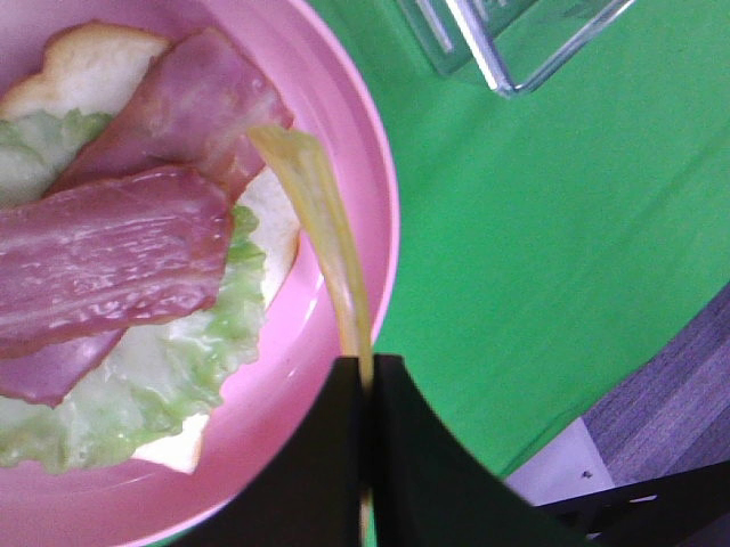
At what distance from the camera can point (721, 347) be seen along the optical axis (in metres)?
1.451

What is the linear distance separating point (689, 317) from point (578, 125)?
165 millimetres

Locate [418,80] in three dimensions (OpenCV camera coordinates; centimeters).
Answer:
(2.3, -7.1, 23.8)

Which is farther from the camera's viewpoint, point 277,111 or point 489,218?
point 489,218

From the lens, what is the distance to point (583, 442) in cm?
65.0

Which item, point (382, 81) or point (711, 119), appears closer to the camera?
point (382, 81)

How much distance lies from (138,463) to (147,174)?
11.1 cm

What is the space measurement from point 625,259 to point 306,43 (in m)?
0.227

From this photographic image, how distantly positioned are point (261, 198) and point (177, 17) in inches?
2.45

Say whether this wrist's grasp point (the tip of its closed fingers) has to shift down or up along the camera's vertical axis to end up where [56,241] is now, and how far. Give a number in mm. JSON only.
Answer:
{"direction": "up", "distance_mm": 34}

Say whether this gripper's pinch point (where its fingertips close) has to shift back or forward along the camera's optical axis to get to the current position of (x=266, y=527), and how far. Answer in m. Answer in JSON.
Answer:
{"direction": "back", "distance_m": 0.059}

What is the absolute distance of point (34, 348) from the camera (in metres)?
0.166

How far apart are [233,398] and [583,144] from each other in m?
0.207

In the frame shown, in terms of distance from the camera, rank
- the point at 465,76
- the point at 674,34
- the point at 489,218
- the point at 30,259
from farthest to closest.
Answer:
1. the point at 674,34
2. the point at 489,218
3. the point at 465,76
4. the point at 30,259

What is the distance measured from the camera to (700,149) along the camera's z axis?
32.7 cm

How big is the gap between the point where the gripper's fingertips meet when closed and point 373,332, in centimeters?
9.4

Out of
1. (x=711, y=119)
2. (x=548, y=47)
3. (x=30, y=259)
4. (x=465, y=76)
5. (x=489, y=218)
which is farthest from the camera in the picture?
(x=711, y=119)

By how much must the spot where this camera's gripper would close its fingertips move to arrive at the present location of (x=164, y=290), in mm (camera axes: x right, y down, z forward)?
(-62, -19, 57)

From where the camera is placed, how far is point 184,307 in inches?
7.16

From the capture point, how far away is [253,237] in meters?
0.193

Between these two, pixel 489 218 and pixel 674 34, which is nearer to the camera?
pixel 489 218

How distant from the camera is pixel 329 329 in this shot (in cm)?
22.4

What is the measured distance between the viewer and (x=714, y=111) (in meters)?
0.324

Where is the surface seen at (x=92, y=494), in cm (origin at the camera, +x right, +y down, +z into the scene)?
(-9.5, 8.7, 20.0)

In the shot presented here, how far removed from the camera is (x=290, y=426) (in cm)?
21.8

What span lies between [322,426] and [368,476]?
0.084 ft

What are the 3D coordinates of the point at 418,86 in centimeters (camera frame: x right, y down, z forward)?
(2.3, -6.9, 23.8)
